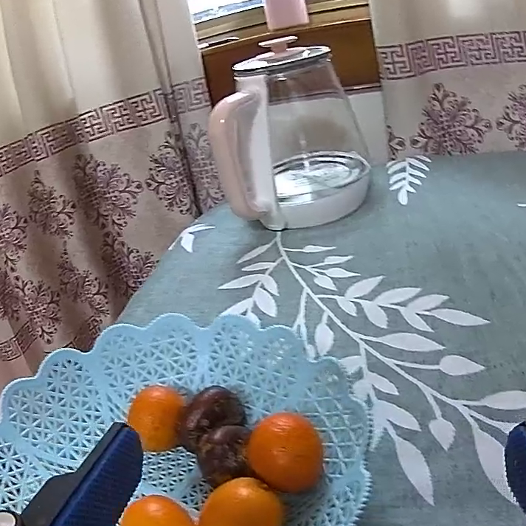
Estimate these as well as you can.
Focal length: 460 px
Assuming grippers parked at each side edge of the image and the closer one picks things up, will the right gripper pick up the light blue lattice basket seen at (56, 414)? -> no
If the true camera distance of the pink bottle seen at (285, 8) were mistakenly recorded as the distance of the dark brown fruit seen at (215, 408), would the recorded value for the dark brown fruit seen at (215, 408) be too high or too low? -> too high
